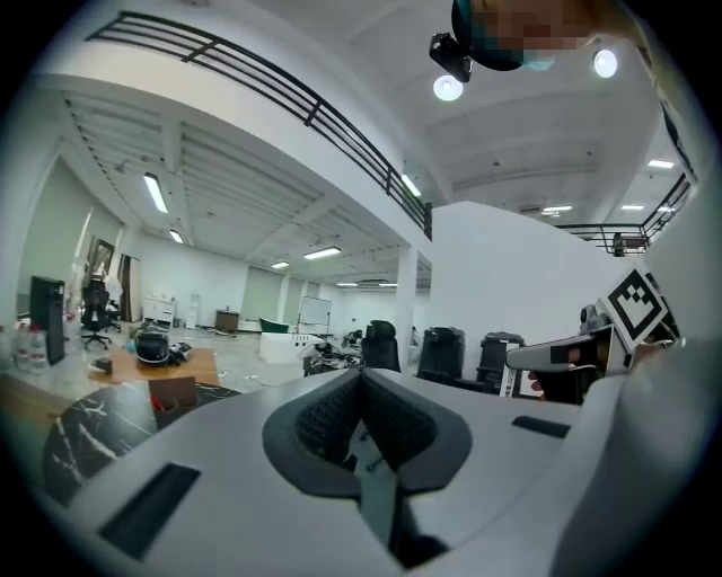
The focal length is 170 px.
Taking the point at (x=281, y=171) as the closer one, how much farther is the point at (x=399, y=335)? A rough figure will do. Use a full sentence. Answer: How much farther the point at (x=399, y=335) is than the point at (x=281, y=171) from the camera: 0.9 meters.
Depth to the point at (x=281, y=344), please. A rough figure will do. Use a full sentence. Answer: From where the picture was taken, the point at (x=281, y=344) is about 3.8 meters away.
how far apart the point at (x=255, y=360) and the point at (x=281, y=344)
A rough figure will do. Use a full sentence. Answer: In the real scene, the point at (x=255, y=360) and the point at (x=281, y=344) are separated by 0.8 meters, point to point.
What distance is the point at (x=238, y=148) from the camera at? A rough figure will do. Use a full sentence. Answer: The distance from the camera to the point at (x=238, y=148) is 1.3 meters.
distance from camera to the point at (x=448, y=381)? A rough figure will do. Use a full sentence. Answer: In this image, the depth of the point at (x=448, y=381) is roughly 1.3 meters.
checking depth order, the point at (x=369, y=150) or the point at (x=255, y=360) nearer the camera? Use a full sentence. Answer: Of the point at (x=369, y=150) and the point at (x=255, y=360), the lower depth value goes to the point at (x=369, y=150).
